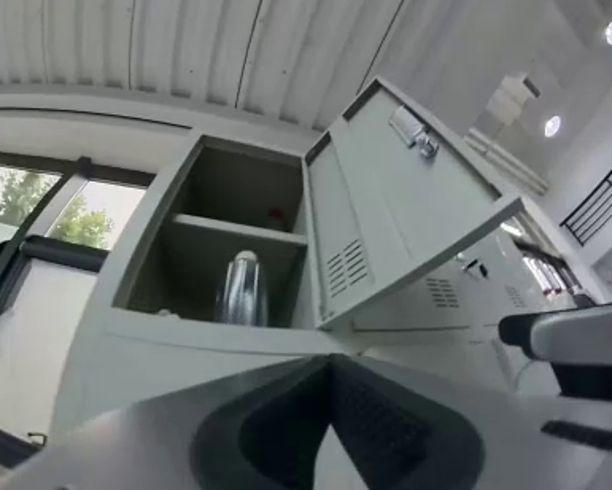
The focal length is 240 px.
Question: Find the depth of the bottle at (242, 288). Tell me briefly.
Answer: About 36.6 cm.

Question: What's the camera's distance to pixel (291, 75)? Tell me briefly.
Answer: Close to 127.9 cm.

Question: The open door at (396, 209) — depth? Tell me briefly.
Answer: I'd say 26.9 cm.

